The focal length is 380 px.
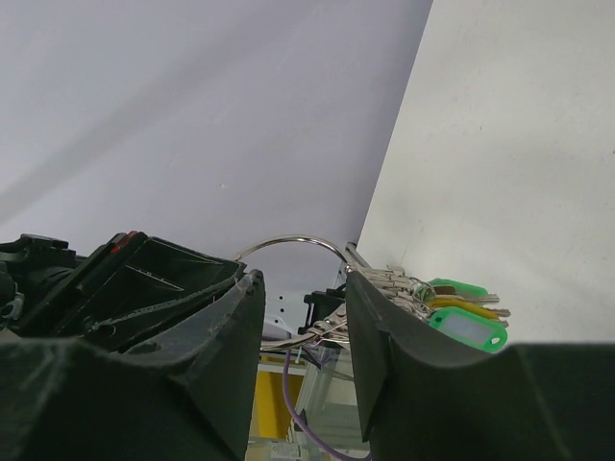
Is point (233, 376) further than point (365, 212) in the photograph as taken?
No

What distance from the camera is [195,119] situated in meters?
0.746

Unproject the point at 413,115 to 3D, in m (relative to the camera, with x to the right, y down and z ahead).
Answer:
(0.192, -0.216, 0.685)

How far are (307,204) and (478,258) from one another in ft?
1.499

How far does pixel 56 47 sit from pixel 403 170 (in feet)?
2.179

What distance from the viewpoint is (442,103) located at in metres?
0.595

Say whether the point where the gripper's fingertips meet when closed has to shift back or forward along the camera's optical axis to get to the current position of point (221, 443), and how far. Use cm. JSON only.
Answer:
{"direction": "back", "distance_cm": 7.2}

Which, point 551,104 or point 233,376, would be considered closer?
point 233,376

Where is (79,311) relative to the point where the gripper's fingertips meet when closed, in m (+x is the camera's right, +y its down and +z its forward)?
(-0.126, 0.026, 0.057)

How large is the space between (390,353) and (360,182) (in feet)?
2.595

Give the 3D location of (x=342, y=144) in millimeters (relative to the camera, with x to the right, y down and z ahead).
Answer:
(73, -193, 813)

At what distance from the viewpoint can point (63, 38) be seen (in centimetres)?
66.4

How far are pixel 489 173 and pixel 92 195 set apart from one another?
726 millimetres

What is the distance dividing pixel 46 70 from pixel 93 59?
0.085 metres

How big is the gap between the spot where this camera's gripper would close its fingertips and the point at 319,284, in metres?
0.762

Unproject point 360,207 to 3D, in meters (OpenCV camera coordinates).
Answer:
(0.119, -0.058, 0.863)

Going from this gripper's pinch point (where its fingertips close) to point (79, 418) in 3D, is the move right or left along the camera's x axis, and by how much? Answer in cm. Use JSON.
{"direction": "left", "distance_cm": 2.0}

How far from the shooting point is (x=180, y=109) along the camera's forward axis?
0.736 metres

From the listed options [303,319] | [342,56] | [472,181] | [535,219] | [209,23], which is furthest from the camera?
[342,56]

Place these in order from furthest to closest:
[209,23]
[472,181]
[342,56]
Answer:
[342,56] > [209,23] > [472,181]

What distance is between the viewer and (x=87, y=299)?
21.1cm

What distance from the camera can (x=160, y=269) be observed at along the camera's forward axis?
0.234m

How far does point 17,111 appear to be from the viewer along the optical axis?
2.253 feet

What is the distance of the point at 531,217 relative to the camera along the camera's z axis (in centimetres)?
37.6

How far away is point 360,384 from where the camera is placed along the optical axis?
0.106 metres

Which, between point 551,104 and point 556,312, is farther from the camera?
point 551,104
